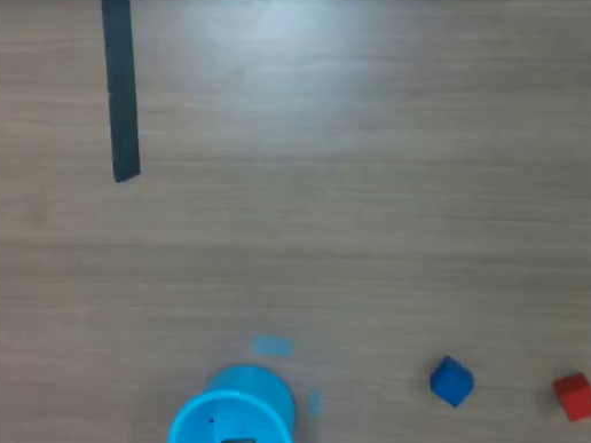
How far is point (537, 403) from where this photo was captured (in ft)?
1.934

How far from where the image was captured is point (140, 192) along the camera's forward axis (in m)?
0.596

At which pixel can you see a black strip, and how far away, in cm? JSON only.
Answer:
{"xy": [121, 81], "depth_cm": 57.8}

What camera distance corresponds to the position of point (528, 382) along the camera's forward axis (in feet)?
1.924

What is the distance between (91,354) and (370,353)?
0.248 metres

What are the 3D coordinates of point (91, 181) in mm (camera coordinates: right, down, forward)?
(-173, -34, 600)

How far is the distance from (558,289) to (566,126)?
0.131 meters

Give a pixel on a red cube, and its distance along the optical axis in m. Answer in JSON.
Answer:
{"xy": [575, 395], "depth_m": 0.558}

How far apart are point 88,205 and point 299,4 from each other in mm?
245

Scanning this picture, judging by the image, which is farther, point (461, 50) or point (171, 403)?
point (171, 403)

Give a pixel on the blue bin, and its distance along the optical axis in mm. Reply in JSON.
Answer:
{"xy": [234, 429], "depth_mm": 625}

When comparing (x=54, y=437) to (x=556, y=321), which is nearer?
(x=556, y=321)

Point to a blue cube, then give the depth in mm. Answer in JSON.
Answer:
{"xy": [450, 381], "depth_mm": 568}

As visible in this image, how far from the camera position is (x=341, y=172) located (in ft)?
1.872

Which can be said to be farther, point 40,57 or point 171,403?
point 171,403

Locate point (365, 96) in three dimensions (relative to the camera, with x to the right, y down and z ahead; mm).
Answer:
(56, -100, 556)

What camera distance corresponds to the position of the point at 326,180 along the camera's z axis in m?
0.574

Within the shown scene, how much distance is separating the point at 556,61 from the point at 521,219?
4.91 inches

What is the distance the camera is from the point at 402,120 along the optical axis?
556 mm

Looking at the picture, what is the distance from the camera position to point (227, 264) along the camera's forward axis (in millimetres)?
600

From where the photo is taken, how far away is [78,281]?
620 mm
